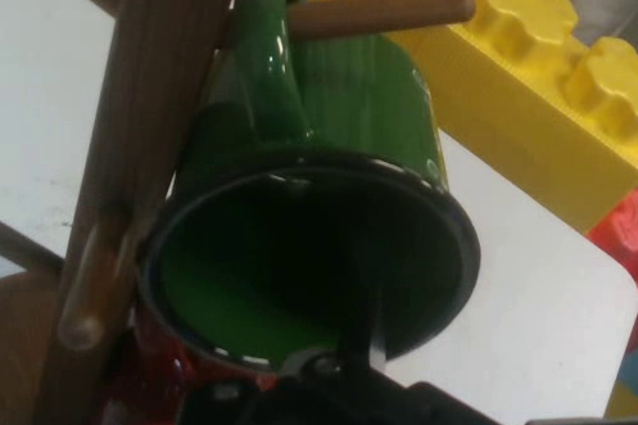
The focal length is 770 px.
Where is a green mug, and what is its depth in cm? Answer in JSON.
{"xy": [311, 209], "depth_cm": 27.4}
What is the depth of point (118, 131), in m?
0.205
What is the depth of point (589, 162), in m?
0.893
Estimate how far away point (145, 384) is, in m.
0.280
